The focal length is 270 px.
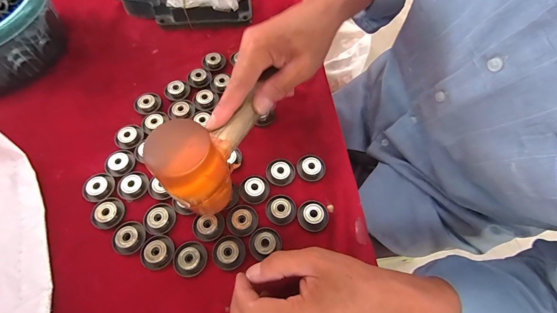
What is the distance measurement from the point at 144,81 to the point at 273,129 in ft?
0.644

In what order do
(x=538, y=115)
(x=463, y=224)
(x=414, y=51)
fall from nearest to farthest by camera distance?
(x=538, y=115), (x=414, y=51), (x=463, y=224)

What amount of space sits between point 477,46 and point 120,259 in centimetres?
39.3

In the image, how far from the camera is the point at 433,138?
0.325 meters

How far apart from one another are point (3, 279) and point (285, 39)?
0.351m

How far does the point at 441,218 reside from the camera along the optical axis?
395 mm

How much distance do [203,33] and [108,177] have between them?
255 mm

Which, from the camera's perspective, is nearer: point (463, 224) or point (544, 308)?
point (544, 308)

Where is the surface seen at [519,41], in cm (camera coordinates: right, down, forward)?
(17.7, -8.5, 19.8)

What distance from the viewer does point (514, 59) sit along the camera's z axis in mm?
205

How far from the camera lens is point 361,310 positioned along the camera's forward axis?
20.4cm

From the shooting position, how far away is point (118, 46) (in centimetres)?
40.8

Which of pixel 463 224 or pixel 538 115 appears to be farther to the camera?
pixel 463 224

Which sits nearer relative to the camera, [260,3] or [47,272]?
[47,272]

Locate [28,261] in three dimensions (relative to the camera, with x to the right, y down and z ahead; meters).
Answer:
(-0.248, 0.104, 0.266)

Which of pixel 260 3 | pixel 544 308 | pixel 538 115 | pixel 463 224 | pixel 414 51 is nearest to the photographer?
pixel 538 115

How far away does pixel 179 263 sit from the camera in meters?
0.268

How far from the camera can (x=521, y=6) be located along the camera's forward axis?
198mm

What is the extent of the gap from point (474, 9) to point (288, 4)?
28.6 centimetres

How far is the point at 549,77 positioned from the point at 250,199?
0.879 ft

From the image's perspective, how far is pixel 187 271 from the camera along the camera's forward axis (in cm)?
26.6

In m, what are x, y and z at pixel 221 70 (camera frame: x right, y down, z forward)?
(-0.081, -0.121, 0.380)

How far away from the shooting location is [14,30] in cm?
30.0
